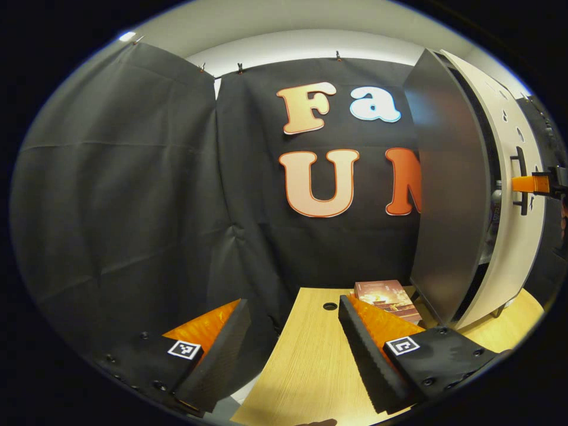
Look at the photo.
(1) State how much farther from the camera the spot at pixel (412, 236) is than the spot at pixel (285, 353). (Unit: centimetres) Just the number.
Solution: 29
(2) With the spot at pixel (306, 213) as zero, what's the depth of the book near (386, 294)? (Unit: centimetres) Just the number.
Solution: -33
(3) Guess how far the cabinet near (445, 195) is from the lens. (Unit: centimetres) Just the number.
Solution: 38
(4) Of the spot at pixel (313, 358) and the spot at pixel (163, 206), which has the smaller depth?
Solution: spot at pixel (313, 358)
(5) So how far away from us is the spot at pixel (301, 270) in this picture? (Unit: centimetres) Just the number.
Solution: 90
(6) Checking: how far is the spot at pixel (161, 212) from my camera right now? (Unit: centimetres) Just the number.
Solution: 55
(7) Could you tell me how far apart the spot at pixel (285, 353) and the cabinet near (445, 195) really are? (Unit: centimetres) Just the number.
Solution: 68
